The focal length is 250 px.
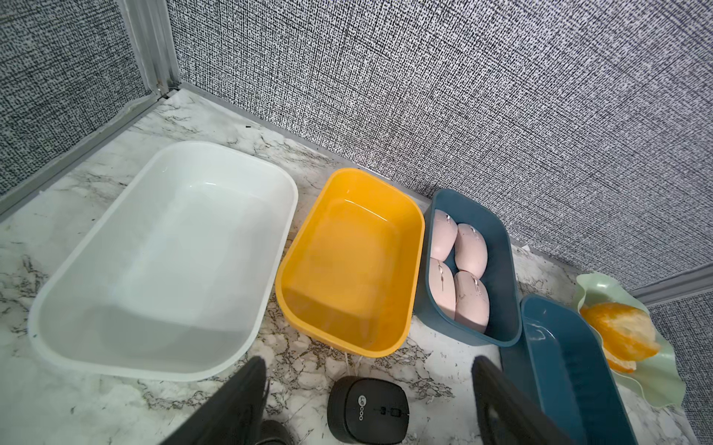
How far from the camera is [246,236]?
0.334 meters

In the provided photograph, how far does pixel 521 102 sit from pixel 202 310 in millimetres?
521

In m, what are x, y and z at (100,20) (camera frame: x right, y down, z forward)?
(-0.356, -0.261, 0.336)

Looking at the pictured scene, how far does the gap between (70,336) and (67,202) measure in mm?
161

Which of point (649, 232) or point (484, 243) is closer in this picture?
point (484, 243)

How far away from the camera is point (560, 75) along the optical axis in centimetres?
36.0

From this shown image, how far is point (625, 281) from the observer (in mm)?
629

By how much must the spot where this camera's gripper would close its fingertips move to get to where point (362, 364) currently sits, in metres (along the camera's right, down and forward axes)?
(-0.002, 0.109, 0.212)

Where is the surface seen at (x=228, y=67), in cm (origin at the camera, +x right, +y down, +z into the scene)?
(-23.7, -26.0, 43.3)

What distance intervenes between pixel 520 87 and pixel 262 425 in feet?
1.715

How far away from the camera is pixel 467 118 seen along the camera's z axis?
428 millimetres

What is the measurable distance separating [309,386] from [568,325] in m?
0.429

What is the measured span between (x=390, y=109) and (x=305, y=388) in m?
0.413

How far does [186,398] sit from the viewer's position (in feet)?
0.770

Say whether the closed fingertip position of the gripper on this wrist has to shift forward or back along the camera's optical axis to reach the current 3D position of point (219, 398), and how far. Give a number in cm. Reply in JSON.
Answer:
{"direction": "back", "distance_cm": 2.3}

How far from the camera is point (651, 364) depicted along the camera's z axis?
430mm

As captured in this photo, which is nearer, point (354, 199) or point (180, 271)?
point (180, 271)

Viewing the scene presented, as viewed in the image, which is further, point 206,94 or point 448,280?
point 206,94

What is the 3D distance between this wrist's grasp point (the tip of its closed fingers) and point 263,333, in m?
0.232

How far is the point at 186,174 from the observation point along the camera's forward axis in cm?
32.7

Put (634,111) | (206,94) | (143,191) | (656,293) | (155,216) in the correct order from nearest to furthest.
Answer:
(143,191)
(155,216)
(634,111)
(206,94)
(656,293)

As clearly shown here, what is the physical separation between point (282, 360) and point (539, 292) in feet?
1.629

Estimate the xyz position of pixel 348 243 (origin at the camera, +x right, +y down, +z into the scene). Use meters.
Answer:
(-0.023, 0.025, 0.386)

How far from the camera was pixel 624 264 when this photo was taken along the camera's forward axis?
23.25 inches

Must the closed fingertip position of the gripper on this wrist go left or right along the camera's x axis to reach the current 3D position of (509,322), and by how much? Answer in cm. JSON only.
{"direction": "right", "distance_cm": 21.0}

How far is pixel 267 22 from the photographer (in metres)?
0.379

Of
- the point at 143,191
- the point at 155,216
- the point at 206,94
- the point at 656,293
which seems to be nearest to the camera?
the point at 143,191
